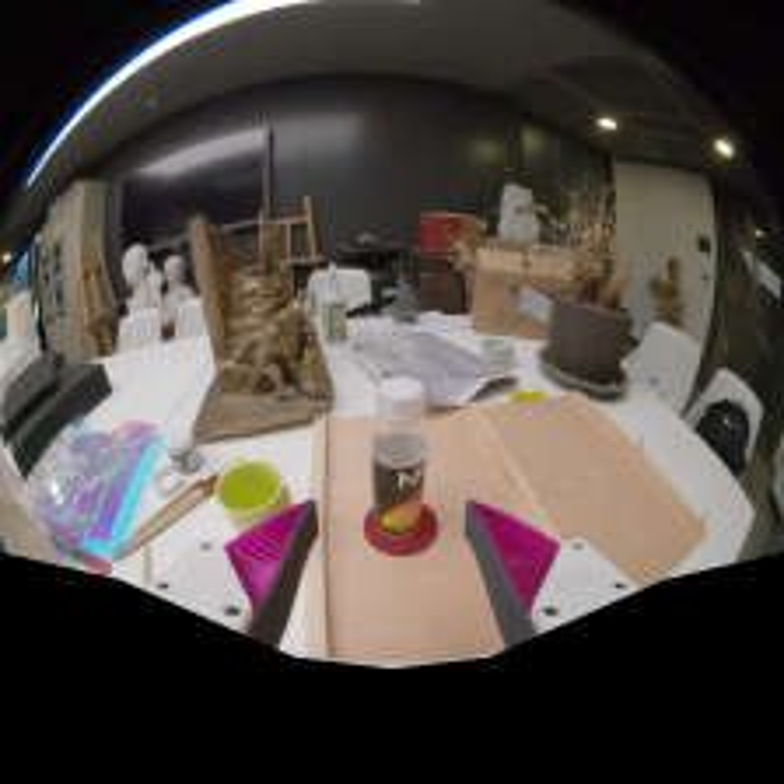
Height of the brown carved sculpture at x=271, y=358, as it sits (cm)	34.6
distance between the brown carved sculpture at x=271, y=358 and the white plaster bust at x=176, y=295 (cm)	208.2
